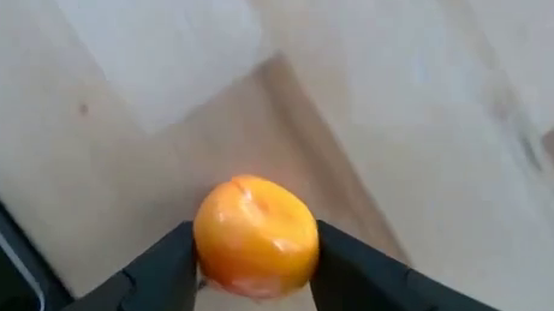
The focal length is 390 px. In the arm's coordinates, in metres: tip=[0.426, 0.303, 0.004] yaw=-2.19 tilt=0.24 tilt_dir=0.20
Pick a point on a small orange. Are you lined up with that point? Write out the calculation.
Small orange: at (256, 238)
Spot straight below the gripper: (258, 233)
Offset right in the picture ~ 0.001 m
Offset up in the picture ~ 0.008 m
Picture right, in the arm's axes = (cos(yaw), sin(yaw)) = (cos(-2.19), sin(-2.19)) = (-0.580, -0.814)
Picture up, in the arm's axes = (-sin(yaw), cos(yaw)) = (0.814, -0.580)
Move = offset right * picture right + offset up * picture up = 0.001 * (-0.580, -0.814) + 0.008 * (0.814, -0.580) = (0.006, -0.005) m
New position = tip + move = (0.426, 0.303) + (0.006, -0.005) = (0.432, 0.298) m
Length of the move = sqrt(0.006**2 + (-0.005)**2) = 0.008 m
Lined up (within 0.02 m)? 0.008 < 0.02, so yes
